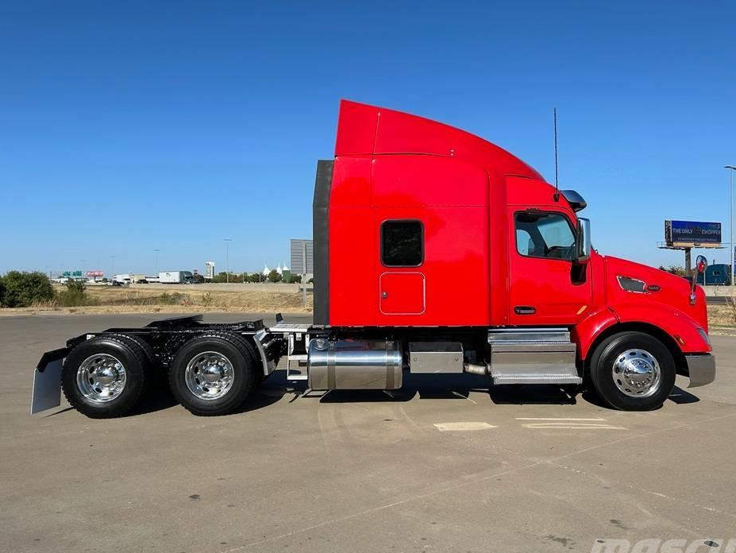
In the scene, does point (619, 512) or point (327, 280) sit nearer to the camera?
point (619, 512)

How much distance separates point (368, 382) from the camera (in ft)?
24.7

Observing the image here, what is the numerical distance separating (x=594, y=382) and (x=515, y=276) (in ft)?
5.41

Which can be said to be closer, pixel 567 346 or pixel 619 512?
pixel 619 512

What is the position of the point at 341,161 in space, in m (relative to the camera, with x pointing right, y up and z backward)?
(-0.34, 1.47, -7.66)

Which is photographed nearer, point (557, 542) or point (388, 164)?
point (557, 542)

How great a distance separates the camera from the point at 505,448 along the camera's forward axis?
5.90m

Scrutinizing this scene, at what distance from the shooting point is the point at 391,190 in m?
7.60

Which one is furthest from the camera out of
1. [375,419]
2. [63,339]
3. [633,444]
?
[63,339]

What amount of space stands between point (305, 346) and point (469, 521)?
4.57 metres

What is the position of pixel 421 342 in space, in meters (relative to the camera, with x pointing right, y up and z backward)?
(0.71, -0.87, -7.91)

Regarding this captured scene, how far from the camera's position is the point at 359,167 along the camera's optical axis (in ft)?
25.0

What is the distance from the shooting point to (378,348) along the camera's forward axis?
762 centimetres

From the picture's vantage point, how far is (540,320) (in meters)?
7.75

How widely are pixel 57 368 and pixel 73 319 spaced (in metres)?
19.8

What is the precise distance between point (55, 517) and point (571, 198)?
6.63 metres

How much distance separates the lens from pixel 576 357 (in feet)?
24.8

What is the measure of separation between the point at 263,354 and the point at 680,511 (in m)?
4.96

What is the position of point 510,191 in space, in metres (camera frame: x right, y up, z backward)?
(1.85, 1.10, -7.73)

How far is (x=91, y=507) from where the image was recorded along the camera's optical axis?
179 inches

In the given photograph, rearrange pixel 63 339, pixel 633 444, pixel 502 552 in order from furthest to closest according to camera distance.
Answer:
pixel 63 339 > pixel 633 444 > pixel 502 552

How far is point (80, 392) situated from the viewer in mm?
7511

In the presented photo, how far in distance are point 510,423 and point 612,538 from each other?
3.11m
